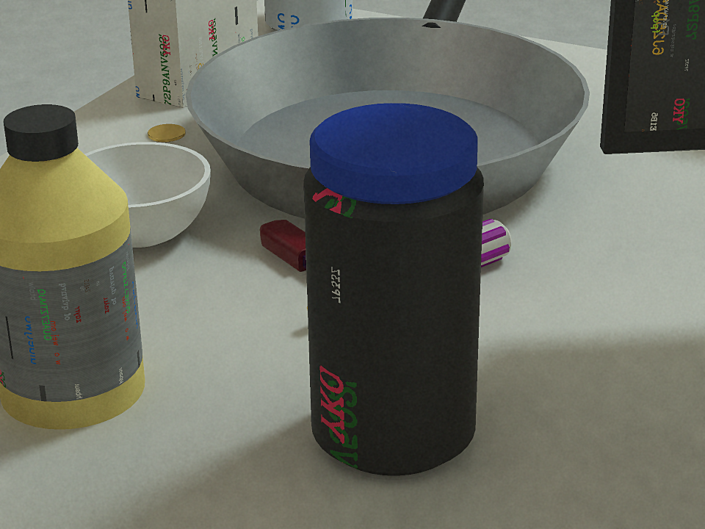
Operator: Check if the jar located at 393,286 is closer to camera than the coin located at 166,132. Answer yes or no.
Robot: yes
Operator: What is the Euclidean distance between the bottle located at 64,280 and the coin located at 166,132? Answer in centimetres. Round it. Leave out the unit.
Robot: 32
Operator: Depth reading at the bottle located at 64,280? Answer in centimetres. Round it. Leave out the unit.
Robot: 63
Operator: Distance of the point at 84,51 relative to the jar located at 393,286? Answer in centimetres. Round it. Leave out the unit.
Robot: 310
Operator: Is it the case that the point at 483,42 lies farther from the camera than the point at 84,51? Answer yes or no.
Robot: no
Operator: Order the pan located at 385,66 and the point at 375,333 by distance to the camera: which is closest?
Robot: point at 375,333
